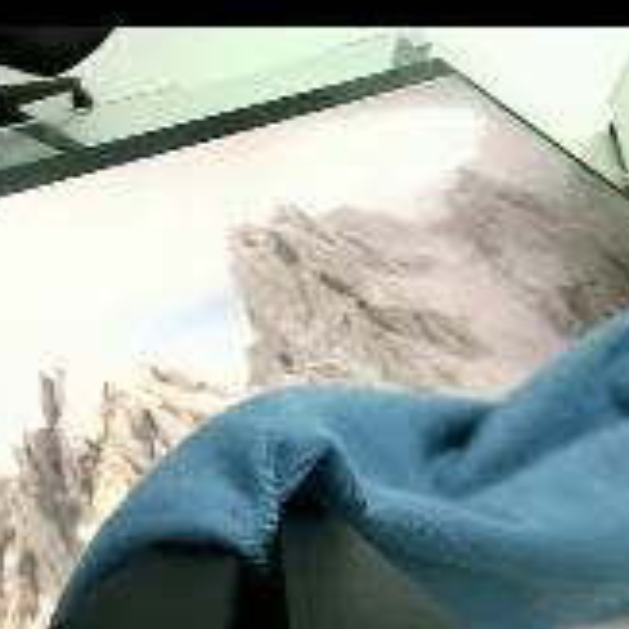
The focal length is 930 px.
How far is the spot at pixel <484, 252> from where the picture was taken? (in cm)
111.1 centimeters
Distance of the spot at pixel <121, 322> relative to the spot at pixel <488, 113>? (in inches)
26.3 inches
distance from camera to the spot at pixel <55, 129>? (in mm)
1122 millimeters
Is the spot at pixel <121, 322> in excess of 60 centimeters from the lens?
yes
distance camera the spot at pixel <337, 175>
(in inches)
46.0 inches
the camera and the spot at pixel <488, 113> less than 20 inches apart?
no
